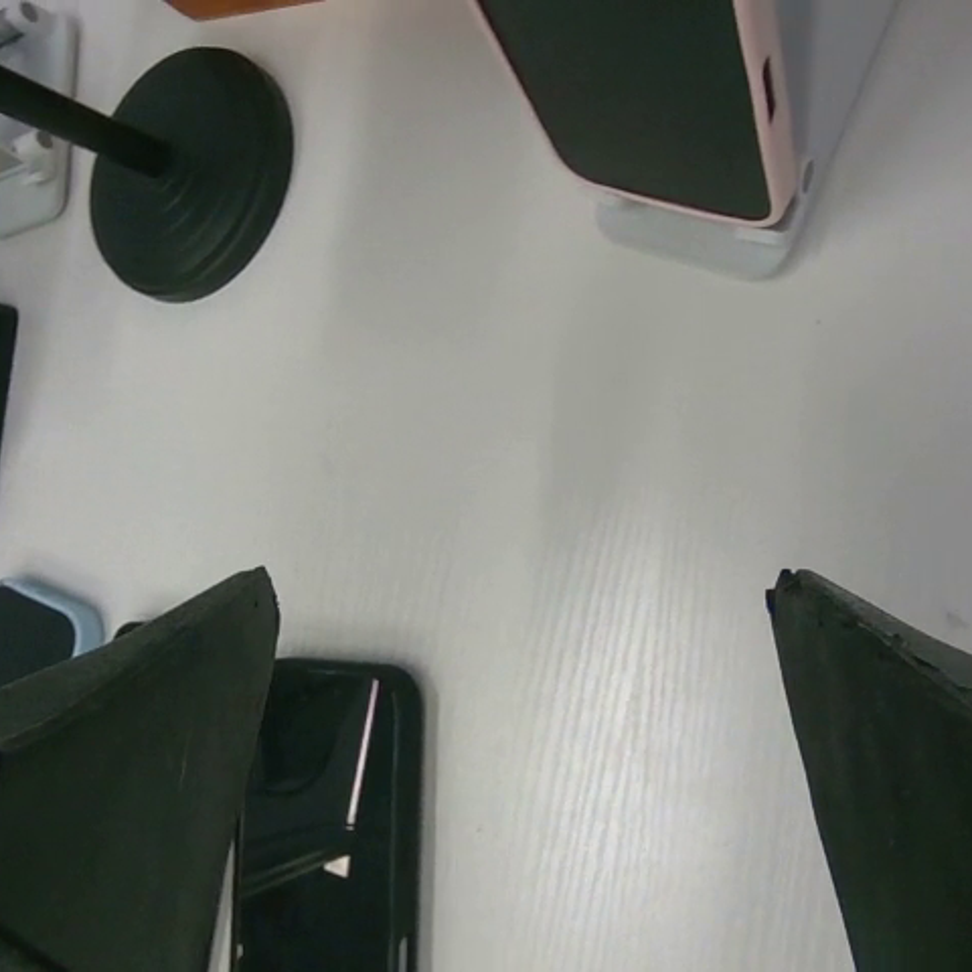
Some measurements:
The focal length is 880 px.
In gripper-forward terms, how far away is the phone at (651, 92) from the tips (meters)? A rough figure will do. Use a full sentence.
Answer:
Along where the gripper points, the separation between its tips and the phone at (651, 92) is 0.13m.
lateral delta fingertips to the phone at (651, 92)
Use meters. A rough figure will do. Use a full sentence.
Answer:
The TCP must translate sideways to align with the phone at (651, 92), by 0.03m right.
